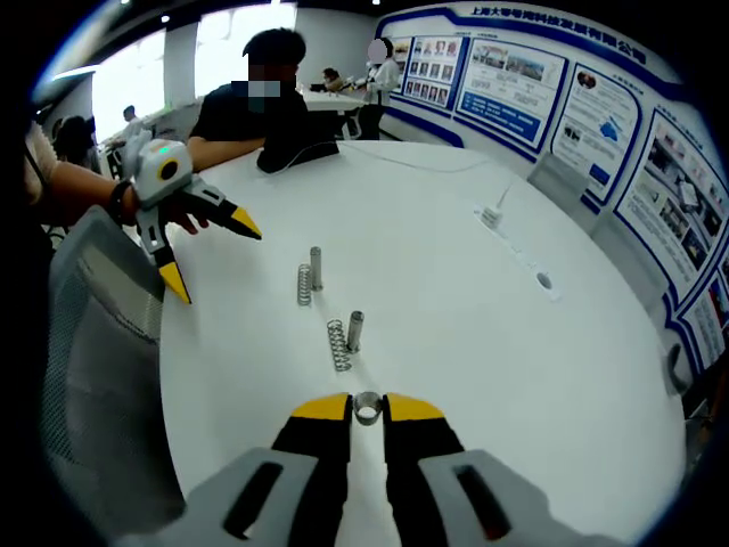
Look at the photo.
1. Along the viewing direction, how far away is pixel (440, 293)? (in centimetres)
roughly 30.5 centimetres
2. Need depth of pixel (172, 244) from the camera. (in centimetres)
roughly 29.9 centimetres
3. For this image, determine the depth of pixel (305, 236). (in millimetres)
roughly 344 millimetres
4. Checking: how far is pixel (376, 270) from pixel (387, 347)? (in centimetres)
roughly 11.0 centimetres
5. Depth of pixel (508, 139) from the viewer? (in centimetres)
roughly 166.6 centimetres
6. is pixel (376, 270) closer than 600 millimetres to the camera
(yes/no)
yes
